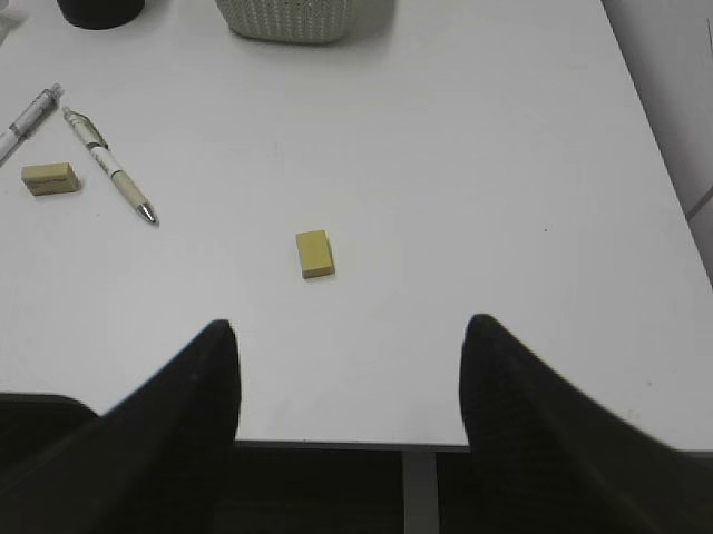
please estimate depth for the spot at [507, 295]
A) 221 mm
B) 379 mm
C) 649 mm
B

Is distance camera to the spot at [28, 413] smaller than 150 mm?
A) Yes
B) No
B

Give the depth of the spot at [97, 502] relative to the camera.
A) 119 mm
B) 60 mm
B

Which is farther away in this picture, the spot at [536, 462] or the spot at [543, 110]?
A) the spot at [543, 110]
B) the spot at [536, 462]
A

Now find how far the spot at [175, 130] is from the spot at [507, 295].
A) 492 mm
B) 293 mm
B

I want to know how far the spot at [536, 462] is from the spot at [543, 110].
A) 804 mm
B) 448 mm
B

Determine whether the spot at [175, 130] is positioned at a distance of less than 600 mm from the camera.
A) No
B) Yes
B

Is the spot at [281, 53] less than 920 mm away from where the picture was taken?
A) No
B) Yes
B

